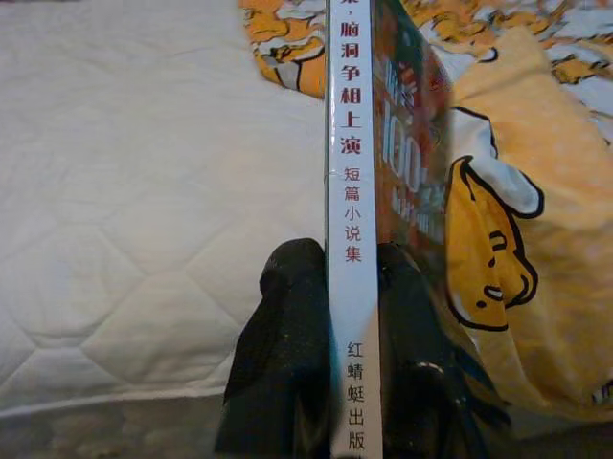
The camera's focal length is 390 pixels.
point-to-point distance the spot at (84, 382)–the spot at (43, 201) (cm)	21.3
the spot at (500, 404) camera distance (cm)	6.5
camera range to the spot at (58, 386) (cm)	35.8
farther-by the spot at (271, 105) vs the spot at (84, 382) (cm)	22.0
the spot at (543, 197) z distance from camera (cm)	36.7
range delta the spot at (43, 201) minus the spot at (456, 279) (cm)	8.0
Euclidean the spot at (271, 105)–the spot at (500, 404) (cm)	56.4
